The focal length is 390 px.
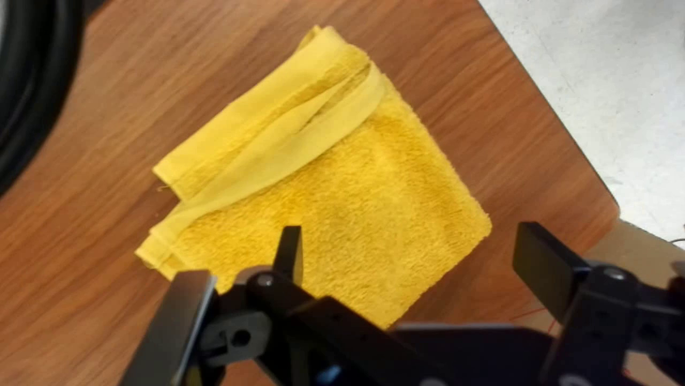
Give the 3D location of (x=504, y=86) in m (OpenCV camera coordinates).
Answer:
(0.108, -0.073, 0.265)

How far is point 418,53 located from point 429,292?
169mm

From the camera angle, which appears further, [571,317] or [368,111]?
[368,111]

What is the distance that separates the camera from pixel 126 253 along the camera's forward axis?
0.26 m

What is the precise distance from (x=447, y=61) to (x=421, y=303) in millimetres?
172

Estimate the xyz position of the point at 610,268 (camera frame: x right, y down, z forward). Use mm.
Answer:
(80, 22, 118)

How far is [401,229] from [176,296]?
0.563 ft

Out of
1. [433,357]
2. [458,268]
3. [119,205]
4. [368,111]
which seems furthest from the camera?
[458,268]

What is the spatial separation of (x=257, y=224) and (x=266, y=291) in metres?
0.14

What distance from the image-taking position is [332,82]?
0.734ft

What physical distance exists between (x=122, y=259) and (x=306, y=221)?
12.3 centimetres

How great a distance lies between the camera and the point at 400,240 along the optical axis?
258mm

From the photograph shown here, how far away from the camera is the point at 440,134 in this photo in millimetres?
267

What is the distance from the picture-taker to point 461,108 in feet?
0.87

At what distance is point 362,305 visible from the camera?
0.26 meters

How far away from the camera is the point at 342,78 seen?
0.22m

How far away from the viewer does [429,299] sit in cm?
29.4

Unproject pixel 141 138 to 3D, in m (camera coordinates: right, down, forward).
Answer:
(-0.125, -0.034, 0.241)

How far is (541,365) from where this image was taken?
8.3 centimetres

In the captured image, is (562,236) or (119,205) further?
(562,236)

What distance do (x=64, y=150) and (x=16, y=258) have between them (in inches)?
3.00

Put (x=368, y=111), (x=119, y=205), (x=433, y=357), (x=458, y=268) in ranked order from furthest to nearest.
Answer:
1. (x=458, y=268)
2. (x=119, y=205)
3. (x=368, y=111)
4. (x=433, y=357)
